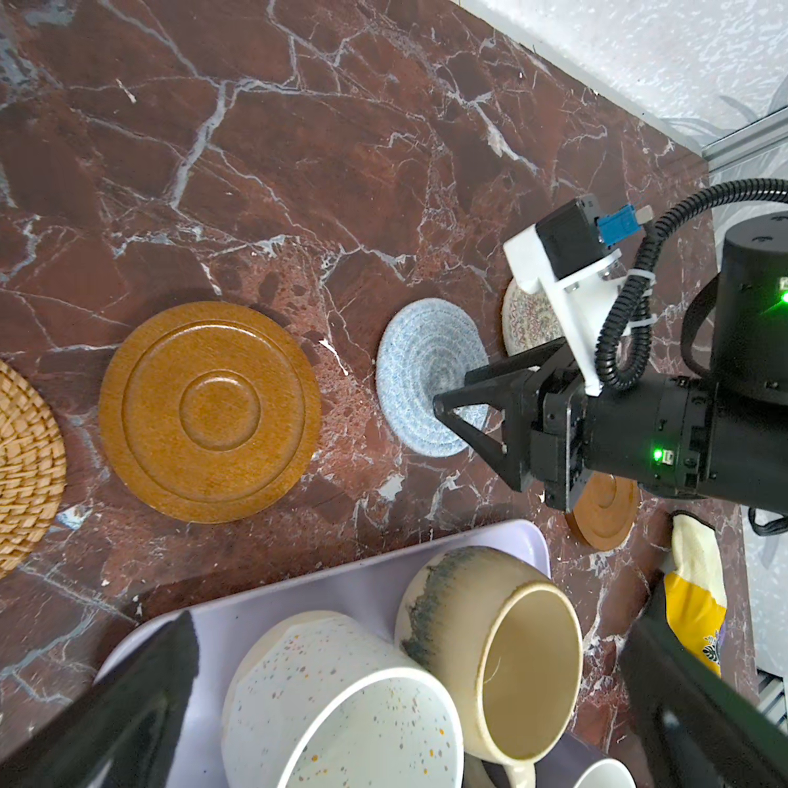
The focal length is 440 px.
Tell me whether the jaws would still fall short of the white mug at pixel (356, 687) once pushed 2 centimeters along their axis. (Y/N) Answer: Y
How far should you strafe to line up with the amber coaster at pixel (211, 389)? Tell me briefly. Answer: Looks like 10.3 centimeters to the left.
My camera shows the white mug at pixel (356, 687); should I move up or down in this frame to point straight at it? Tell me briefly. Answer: Looks like down.
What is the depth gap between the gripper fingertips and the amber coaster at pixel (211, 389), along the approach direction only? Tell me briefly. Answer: The amber coaster at pixel (211, 389): 15.2 centimeters.
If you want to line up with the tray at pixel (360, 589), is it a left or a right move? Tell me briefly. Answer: Hmm, left.
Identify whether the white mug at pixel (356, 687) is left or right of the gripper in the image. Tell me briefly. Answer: Left for the white mug at pixel (356, 687).
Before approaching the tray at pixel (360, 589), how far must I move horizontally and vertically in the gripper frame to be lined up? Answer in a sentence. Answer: Go 2.8 centimeters to the left and 14.1 centimeters down.
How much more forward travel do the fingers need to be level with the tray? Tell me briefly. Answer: Approximately 13.7 centimeters.
